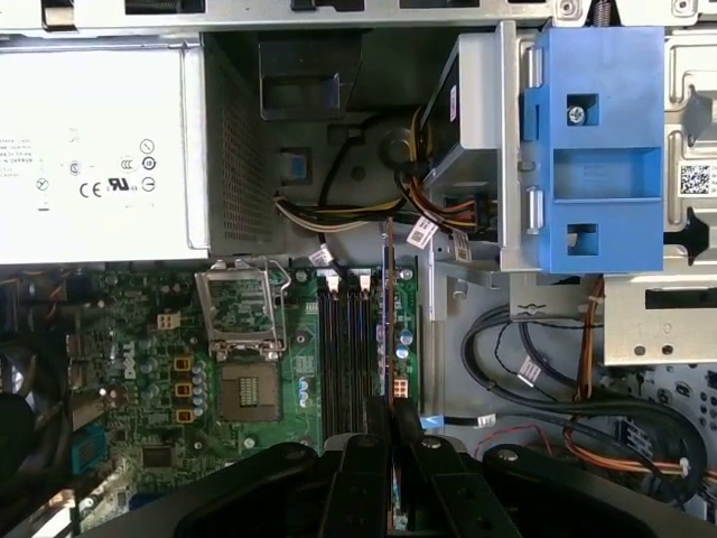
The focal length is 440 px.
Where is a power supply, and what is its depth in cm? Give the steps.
Location: (132, 146)
Endpoints: (136, 37), (140, 259)
Size in the image = sqrt((140 - 136)^2 + (259 - 37)^2) = 222 px
True size ≈ 7.9 cm
Distance = focal length * true size / size in the image = 440 * 7.9 / 222 = 15.7 cm
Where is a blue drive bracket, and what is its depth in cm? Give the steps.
Location: (594, 118)
Endpoints: (593, 28), (593, 272)
Size in the image = 272 - 28 = 244 px
True size ≈ 8.1 cm
Distance = focal length * true size / size in the image = 440 * 8.1 / 244 = 14.6 cm
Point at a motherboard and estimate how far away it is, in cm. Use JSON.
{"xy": [195, 400], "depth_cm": 30.1}
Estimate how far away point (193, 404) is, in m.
0.31
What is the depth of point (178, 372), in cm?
30.7
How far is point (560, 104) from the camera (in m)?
0.14
